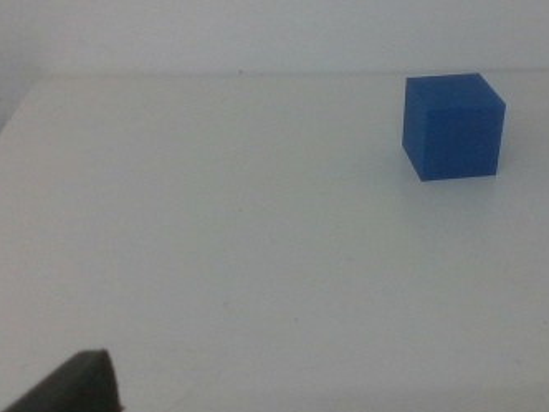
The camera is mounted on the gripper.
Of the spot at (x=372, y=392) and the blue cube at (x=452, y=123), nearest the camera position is the spot at (x=372, y=392).
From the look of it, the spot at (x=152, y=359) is 349 millimetres from the camera.
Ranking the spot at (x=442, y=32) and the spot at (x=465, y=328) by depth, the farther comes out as the spot at (x=442, y=32).
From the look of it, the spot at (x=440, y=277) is 393 millimetres from the camera.
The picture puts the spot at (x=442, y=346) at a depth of 347 millimetres.
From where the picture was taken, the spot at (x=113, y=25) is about 615 millimetres away.
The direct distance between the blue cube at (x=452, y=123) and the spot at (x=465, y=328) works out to 148 millimetres.
